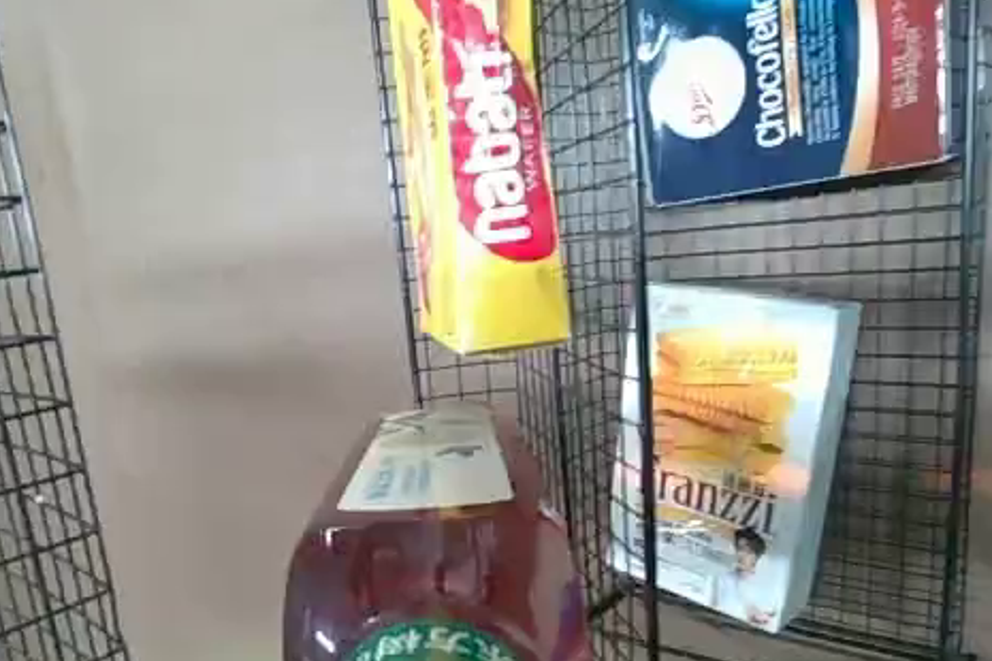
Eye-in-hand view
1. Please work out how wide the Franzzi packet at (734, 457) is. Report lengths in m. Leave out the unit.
0.101
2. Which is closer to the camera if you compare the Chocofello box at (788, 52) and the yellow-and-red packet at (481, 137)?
yellow-and-red packet
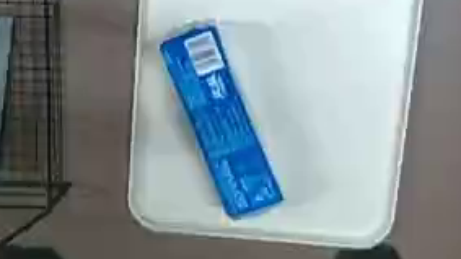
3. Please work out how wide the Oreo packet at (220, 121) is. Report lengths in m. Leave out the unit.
0.052
